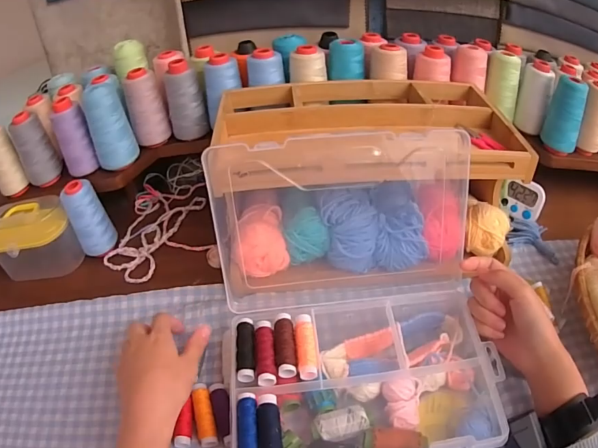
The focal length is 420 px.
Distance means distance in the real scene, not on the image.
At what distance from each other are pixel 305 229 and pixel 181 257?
0.18 m

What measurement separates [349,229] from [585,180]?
502 mm

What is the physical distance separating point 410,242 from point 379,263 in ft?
0.14

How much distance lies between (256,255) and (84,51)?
435 mm

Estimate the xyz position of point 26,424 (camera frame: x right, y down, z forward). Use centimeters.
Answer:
(-29.7, 20.5, 34.4)

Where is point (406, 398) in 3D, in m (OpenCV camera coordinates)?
(0.096, 0.150, 0.336)

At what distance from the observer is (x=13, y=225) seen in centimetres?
47.1

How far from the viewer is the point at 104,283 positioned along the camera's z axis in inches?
19.25

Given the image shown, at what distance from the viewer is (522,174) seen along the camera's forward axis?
383 mm

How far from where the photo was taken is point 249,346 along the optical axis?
0.36m

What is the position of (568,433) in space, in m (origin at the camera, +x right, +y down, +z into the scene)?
(0.234, 0.166, 0.270)

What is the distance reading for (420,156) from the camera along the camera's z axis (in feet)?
1.21

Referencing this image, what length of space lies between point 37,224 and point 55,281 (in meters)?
0.08

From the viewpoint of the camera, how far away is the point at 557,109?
47.2 cm

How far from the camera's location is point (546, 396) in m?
0.31

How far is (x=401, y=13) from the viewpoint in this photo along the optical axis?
0.56 m

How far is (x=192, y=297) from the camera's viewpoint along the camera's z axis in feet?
1.51
